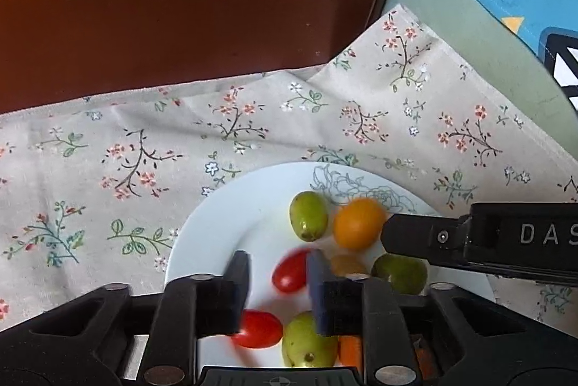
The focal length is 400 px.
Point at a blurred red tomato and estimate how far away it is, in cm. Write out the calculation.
Pixel: (290, 272)
Endpoints: (287, 293), (292, 251)
Size in pixels = √((292 - 287)² + (293 - 251)²) = 42 px
Real size ≈ 2.4 cm
Distance from the camera = focal length · real size / size in pixels = 400 · 2.4 / 42 = 22.9 cm
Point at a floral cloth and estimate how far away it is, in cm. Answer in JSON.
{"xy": [42, 180], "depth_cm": 22.2}
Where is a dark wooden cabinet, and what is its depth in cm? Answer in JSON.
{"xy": [121, 10], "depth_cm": 23.8}
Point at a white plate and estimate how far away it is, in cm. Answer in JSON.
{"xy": [220, 222], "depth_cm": 22.6}
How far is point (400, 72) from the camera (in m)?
0.35
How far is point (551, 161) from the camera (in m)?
0.25
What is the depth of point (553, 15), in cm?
23.1
